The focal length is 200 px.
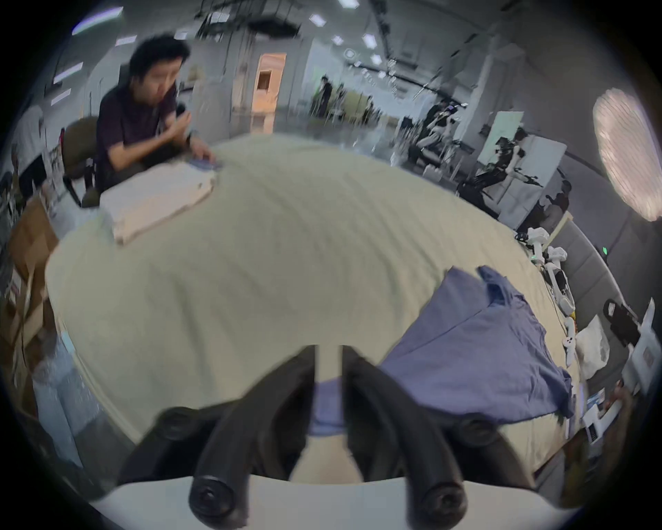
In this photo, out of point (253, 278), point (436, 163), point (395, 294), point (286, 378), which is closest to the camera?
point (286, 378)

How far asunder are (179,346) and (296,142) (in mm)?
889

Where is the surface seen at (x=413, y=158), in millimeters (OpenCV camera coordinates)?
(1611, -2088, 3246)

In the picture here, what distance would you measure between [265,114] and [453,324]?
21.018 ft

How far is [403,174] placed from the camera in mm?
792

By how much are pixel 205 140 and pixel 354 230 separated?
232.9 centimetres

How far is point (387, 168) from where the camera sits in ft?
2.570

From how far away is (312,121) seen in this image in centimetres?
428.3

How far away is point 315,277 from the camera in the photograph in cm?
27.6

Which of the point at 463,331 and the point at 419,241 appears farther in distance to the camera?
the point at 419,241

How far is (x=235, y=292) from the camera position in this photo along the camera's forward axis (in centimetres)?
22.9

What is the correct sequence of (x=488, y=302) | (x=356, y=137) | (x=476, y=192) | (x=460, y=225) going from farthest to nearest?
(x=356, y=137) → (x=476, y=192) → (x=460, y=225) → (x=488, y=302)

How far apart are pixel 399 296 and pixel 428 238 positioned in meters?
0.224

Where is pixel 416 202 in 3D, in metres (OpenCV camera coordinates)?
(0.278, -0.205, 0.579)

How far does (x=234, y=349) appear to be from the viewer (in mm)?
183

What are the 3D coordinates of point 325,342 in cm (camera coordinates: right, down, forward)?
(-0.7, 8.9, 21.6)

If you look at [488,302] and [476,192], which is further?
[476,192]

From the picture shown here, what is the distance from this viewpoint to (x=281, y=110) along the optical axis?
491.6cm

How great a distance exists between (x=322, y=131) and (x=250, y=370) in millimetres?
4659

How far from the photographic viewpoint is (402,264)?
34.1 cm

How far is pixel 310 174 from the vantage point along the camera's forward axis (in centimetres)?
52.5

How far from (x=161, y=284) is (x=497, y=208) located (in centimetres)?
325.0
